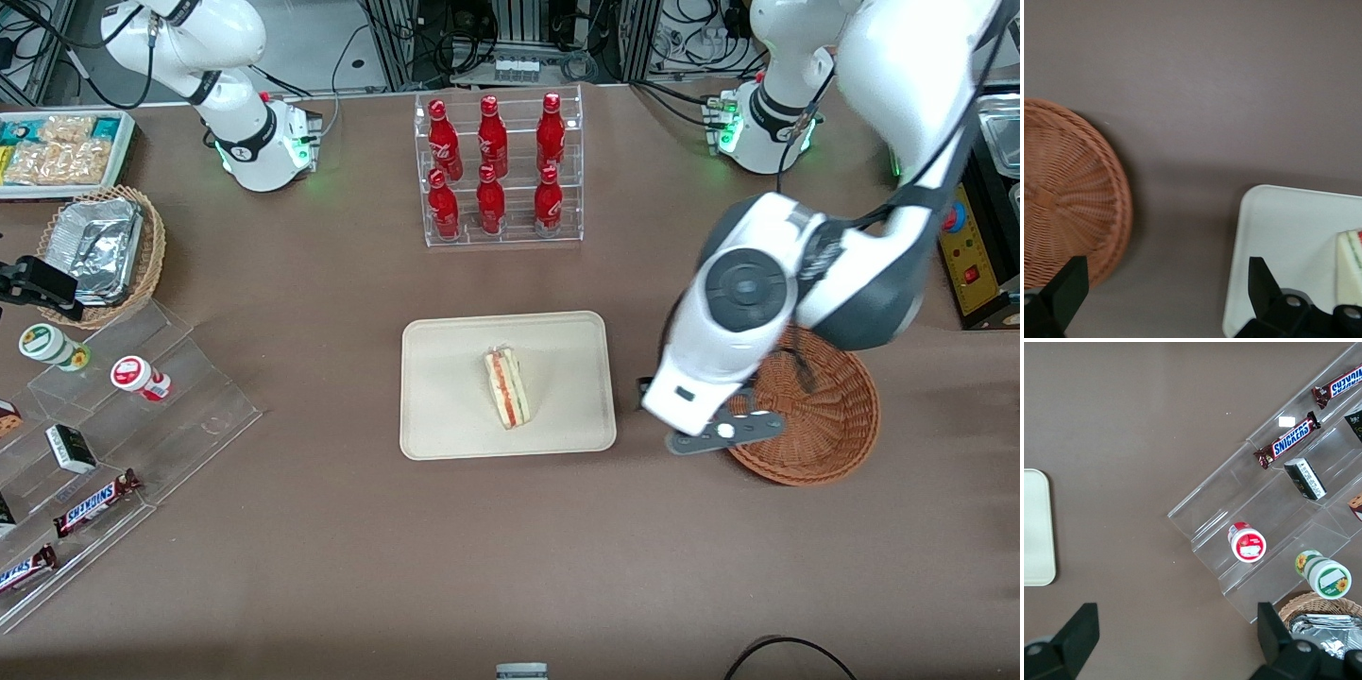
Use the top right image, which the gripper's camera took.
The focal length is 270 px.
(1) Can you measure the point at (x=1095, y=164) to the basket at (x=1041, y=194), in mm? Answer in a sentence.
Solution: The distance separating the point at (x=1095, y=164) and the basket at (x=1041, y=194) is roughly 103 mm.
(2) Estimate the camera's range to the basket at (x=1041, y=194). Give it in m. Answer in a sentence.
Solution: From where the picture was taken, the basket at (x=1041, y=194) is about 0.418 m away.
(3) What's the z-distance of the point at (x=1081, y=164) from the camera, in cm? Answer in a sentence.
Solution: The distance from the camera to the point at (x=1081, y=164) is 40.3 cm.
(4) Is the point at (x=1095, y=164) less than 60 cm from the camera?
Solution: Yes.
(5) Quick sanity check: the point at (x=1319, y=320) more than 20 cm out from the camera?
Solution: No.
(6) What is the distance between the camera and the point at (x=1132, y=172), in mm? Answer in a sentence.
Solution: Seen from the camera, the point at (x=1132, y=172) lies at a depth of 414 mm.
